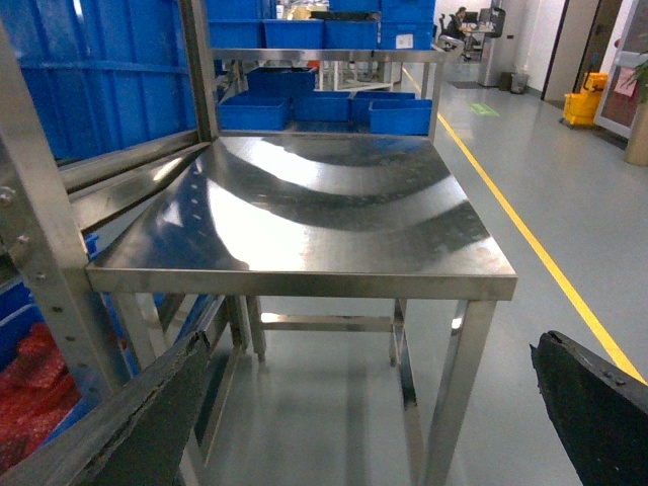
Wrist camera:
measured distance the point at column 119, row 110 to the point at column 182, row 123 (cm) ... 27.2
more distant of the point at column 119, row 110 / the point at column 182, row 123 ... point at column 182, row 123
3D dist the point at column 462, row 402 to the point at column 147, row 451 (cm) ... 63.4
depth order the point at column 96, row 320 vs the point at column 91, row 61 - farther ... point at column 91, row 61
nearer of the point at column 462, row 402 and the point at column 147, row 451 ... point at column 147, row 451
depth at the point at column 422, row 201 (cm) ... 70.0
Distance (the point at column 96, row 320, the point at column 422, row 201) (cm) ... 52.7
